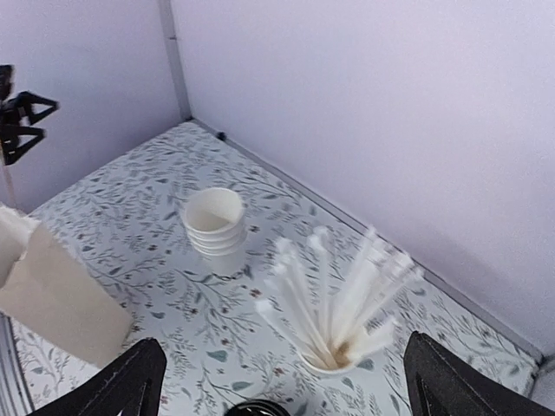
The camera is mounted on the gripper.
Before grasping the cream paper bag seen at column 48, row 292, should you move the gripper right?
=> no
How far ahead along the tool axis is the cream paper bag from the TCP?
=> 13.2 cm
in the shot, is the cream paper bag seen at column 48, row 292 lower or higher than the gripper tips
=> higher
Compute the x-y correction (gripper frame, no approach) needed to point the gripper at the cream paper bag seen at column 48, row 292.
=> left: 26.6 cm; down: 11.4 cm
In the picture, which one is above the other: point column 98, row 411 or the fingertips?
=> the fingertips
